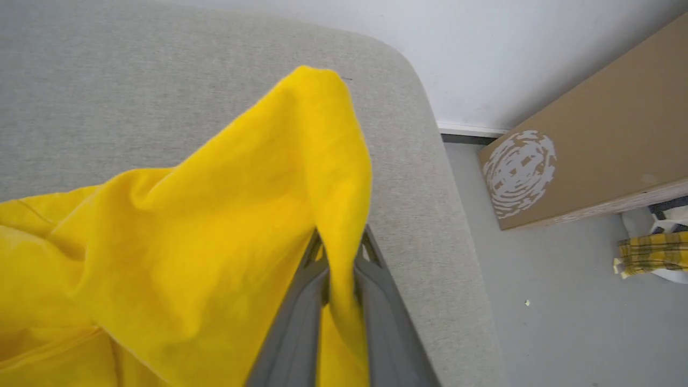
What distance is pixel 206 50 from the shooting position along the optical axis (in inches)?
9.18

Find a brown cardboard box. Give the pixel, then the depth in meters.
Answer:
(601,107), 0.492 meters

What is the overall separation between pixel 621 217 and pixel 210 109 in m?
1.253

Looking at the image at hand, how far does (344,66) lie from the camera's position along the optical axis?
28.5 cm

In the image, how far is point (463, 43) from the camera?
0.466 meters

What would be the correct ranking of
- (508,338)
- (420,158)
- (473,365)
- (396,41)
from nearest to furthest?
(473,365) → (420,158) → (396,41) → (508,338)

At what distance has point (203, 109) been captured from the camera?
0.206m

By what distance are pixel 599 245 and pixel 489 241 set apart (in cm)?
42.9

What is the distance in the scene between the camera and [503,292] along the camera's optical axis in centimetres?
64.5

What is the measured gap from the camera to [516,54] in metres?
0.499

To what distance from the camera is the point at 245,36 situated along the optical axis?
257mm

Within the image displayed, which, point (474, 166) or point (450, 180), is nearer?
point (450, 180)

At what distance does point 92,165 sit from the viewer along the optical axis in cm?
16.5

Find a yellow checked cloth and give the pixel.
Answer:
(650, 252)

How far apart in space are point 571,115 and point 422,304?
597mm

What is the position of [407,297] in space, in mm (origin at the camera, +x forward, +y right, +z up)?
(206, 51, -82)

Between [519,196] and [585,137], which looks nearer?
[585,137]

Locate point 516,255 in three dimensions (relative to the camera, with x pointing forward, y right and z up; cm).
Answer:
(69.5, 46.5, -16.9)

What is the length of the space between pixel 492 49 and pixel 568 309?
69.2 cm

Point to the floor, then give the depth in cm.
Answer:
[565, 322], 66.4 cm
